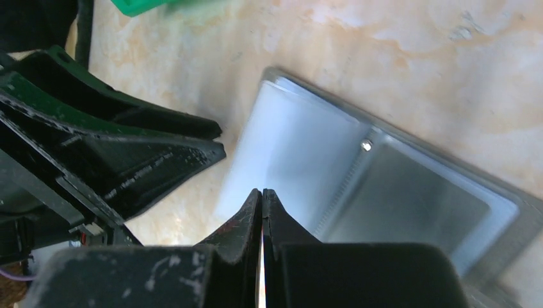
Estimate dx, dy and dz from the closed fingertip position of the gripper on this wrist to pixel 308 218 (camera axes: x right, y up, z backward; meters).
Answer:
(0.028, -0.020, -0.030)

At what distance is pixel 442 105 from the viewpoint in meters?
0.130

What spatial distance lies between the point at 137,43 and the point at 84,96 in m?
0.140

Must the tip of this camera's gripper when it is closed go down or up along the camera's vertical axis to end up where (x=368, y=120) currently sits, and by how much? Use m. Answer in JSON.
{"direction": "up", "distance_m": 0.040}

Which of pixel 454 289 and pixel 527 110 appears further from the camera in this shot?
pixel 527 110

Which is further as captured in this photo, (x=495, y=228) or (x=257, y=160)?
(x=257, y=160)

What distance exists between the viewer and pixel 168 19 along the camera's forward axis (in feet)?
0.836

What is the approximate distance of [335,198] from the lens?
168mm

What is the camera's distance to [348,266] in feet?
0.107

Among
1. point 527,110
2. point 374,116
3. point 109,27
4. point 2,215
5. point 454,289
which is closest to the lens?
point 454,289

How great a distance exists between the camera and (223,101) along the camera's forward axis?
0.722 feet

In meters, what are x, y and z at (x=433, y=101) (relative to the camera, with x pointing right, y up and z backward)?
(0.078, 0.026, -0.132)

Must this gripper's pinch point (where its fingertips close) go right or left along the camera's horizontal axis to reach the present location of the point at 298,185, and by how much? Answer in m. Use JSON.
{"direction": "right", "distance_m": 0.021}

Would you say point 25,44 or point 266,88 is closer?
point 266,88

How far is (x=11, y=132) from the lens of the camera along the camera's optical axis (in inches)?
5.49

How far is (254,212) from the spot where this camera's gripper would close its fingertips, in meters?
0.042

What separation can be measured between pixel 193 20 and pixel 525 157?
0.787 feet

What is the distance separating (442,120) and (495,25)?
43 millimetres

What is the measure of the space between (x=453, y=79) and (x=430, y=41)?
0.021 m

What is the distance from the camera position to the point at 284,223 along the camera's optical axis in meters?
0.096

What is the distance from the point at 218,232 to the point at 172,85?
208 mm

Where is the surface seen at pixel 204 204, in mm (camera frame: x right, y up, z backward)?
(-60, -43, -245)

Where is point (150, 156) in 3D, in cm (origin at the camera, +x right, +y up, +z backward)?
(-7.6, -0.1, -17.4)

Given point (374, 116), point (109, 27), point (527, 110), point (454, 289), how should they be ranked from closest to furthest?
point (454, 289) → point (527, 110) → point (374, 116) → point (109, 27)

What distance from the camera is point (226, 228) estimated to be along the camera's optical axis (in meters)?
0.091

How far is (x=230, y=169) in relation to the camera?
22.1 cm

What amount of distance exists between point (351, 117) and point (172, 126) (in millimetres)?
127
